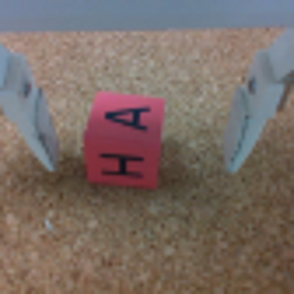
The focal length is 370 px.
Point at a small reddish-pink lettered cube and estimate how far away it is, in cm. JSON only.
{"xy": [124, 138], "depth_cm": 16.6}
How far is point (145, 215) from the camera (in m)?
0.180
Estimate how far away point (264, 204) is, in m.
0.188
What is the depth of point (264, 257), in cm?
16.9
